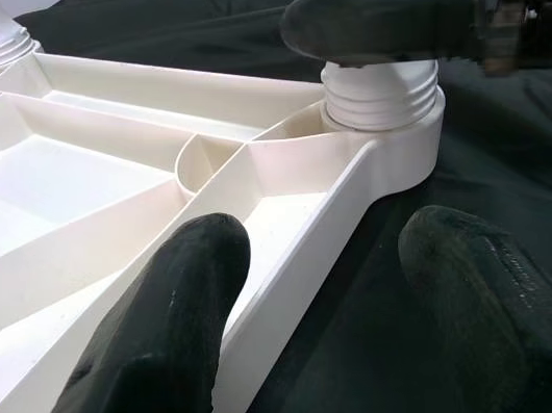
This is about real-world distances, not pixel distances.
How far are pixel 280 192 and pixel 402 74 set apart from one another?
7.4 centimetres

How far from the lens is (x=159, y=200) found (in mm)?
188

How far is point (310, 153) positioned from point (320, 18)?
0.191ft

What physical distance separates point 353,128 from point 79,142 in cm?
16.8

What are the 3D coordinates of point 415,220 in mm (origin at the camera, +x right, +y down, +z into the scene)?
(33, 3, 99)

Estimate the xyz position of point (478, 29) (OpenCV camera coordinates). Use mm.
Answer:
(61, -53, 124)

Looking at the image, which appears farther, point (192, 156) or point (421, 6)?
point (192, 156)

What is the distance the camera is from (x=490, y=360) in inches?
2.46

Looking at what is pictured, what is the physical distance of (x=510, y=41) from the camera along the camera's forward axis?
12.5 centimetres

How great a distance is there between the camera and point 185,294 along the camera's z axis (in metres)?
0.066

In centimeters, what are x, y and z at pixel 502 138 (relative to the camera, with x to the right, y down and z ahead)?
(10.6, -3.2, 19.4)

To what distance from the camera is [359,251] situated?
17.2cm

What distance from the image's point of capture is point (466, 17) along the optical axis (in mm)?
123

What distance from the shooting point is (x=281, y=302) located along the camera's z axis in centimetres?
13.7

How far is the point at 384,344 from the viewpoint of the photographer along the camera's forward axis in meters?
0.141

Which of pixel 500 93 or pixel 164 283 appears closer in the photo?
pixel 164 283

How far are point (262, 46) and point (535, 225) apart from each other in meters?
0.217

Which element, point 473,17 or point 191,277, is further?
point 473,17

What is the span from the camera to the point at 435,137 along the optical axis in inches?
7.16

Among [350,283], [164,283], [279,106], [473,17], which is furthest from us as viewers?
[279,106]

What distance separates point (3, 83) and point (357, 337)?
280 mm

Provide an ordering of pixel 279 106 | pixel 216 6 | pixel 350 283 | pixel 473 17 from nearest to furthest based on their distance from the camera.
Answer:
pixel 473 17 < pixel 350 283 < pixel 279 106 < pixel 216 6

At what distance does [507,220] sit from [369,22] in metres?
0.096
